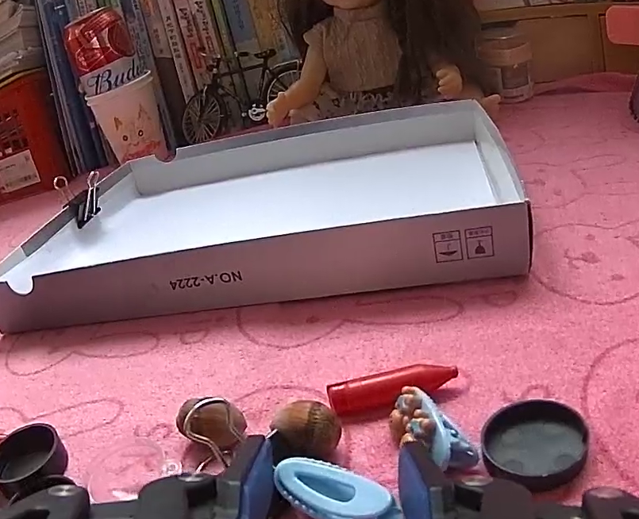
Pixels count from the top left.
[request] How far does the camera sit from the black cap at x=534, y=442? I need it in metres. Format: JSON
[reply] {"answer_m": 0.166}
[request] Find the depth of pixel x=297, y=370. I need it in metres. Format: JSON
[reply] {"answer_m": 0.232}
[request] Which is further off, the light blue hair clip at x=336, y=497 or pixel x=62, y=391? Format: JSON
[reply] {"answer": "pixel x=62, y=391"}
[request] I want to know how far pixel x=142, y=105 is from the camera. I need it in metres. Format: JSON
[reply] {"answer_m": 0.600}
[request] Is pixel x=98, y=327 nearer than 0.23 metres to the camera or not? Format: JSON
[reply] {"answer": false}
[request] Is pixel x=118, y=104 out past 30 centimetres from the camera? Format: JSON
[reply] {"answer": true}
